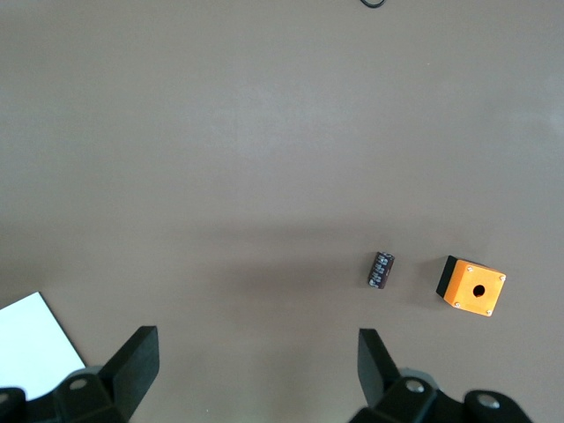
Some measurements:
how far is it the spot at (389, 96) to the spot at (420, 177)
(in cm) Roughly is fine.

15

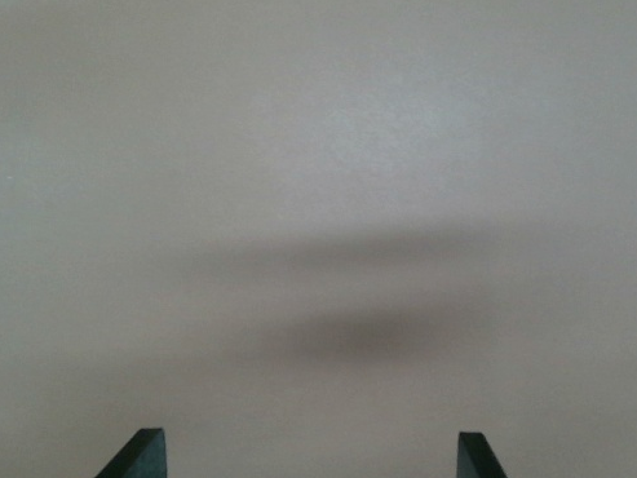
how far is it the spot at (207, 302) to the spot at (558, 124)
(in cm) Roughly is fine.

35

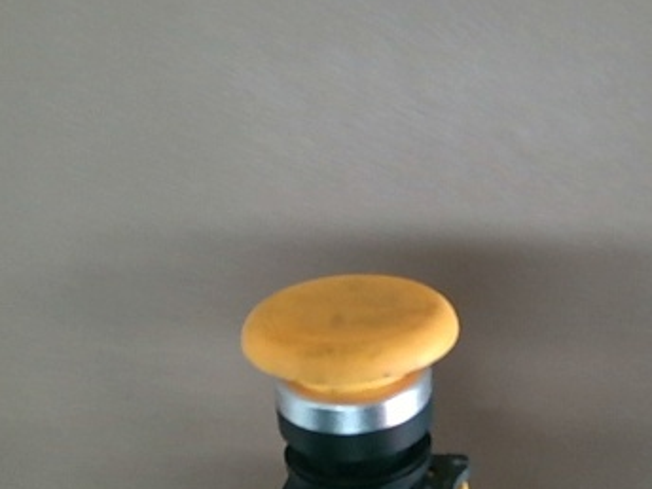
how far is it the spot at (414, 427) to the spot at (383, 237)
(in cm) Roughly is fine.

9

